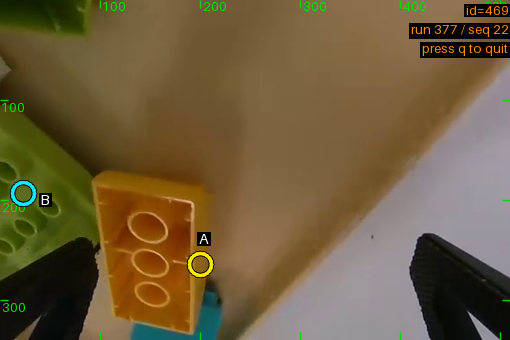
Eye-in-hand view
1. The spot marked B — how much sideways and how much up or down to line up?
left: 3.0 inches, up: 0.2 inches
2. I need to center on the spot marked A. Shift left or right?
left
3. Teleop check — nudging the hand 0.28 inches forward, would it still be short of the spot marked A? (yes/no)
yes
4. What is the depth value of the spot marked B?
4.4 inches
